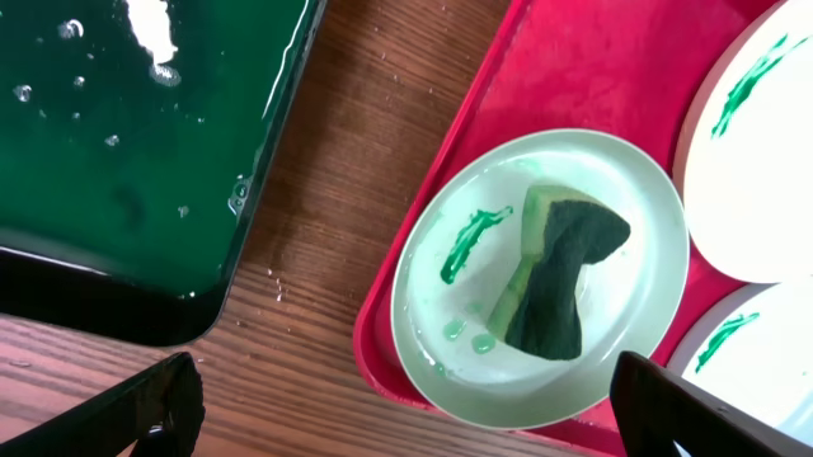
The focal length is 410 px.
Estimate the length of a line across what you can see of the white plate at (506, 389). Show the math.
True span ≈ 18.4 cm
Edges: (421, 392), (655, 164)
Span in the image = √((655 - 421)² + (392 - 164)²) = 327 px
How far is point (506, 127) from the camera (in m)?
0.224
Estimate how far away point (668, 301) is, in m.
0.258
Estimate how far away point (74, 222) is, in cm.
19.0
